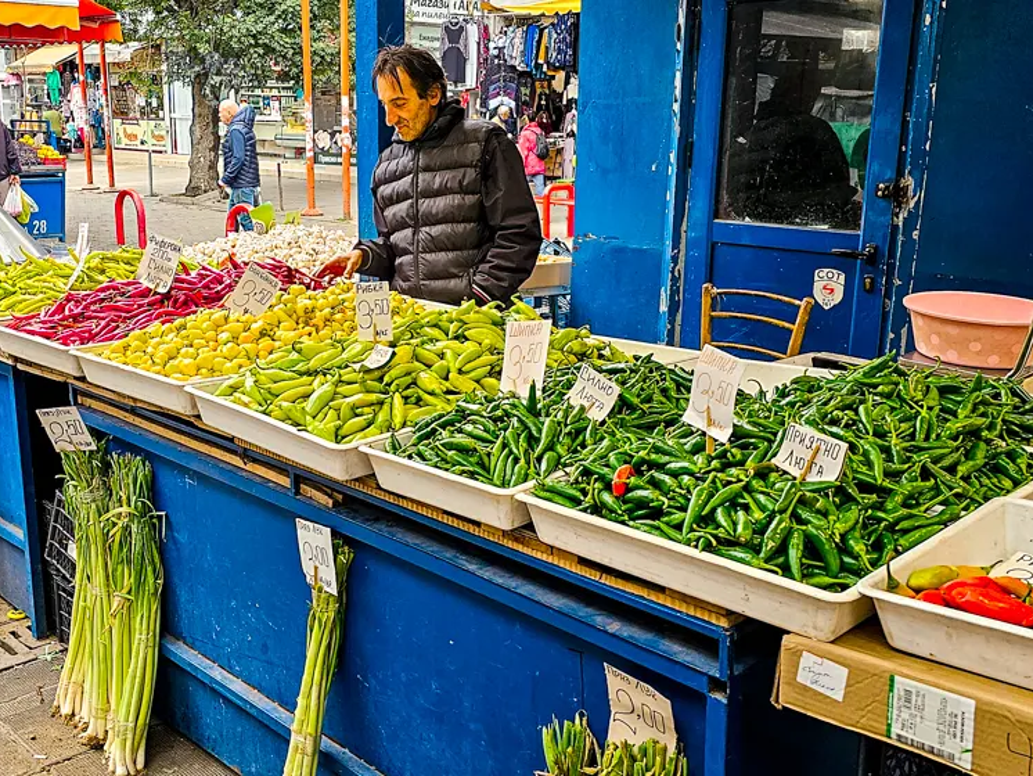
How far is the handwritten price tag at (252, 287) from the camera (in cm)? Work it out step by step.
Endpoints: (260, 267), (231, 312)
True size ≈ 18.8 cm
Apparent size = sqrt((260 - 231)^2 + (312 - 267)^2) = 54 px
Focal length ≈ 1110 px
Depth = focal length * true size / apparent size = 1110 * 18.8 / 54 = 386.4 cm
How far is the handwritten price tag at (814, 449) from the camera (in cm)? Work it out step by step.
Endpoints: (780, 445), (842, 471)
True size ≈ 13.3 cm
Apparent size = sqrt((842 - 780)^2 + (471 - 445)^2) = 67 px
Depth = focal length * true size / apparent size = 1110 * 13.3 / 67 = 220.3 cm
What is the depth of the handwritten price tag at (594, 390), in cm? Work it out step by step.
Endpoints: (574, 382), (613, 407)
True size ≈ 11.2 cm
Apparent size = sqrt((613 - 574)^2 + (407 - 382)^2) = 46 px
Depth = focal length * true size / apparent size = 1110 * 11.2 / 46 = 270.3 cm
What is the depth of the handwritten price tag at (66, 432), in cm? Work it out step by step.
Endpoints: (36, 410), (97, 449)
True size ≈ 24.9 cm
Apparent size = sqrt((97 - 36)^2 + (449 - 410)^2) = 72 px
Depth = focal length * true size / apparent size = 1110 * 24.9 / 72 = 383.9 cm
